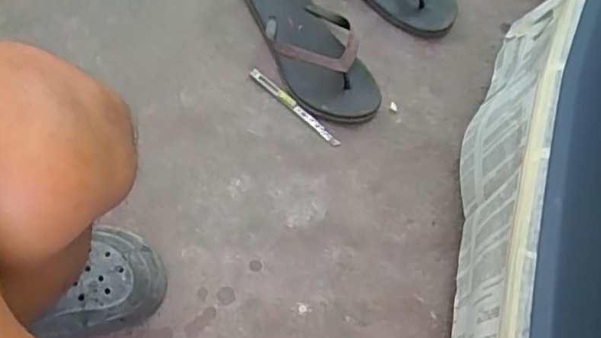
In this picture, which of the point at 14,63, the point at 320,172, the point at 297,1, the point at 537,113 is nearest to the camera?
the point at 14,63

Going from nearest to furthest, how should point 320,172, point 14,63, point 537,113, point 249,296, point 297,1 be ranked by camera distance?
point 14,63, point 537,113, point 249,296, point 320,172, point 297,1

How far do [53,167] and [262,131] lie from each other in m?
0.468

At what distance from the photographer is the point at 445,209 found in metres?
0.707

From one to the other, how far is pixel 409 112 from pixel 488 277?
0.988 feet

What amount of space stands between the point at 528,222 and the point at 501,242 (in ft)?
0.141

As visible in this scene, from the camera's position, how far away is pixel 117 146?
0.308 m

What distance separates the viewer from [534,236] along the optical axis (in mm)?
470

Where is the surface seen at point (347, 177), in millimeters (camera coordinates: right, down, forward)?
(55, 10, 711)

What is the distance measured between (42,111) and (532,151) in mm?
406

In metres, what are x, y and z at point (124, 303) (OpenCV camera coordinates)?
(-0.171, 0.131, 0.574)

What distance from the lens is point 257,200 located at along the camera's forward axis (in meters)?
0.688

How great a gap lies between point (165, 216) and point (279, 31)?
0.287m

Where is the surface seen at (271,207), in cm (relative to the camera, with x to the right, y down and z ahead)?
(-3.3, 4.5, 68.5)

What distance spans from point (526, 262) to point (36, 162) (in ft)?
1.185

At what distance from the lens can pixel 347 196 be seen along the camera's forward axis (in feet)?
2.298

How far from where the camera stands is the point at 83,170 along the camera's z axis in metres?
0.280

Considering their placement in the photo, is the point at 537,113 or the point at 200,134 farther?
the point at 200,134

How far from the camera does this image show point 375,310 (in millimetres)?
638

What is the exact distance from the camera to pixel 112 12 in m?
0.823

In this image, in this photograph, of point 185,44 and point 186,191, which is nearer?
point 186,191

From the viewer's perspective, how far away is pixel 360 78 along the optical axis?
764 mm

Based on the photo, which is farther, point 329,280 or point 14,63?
point 329,280
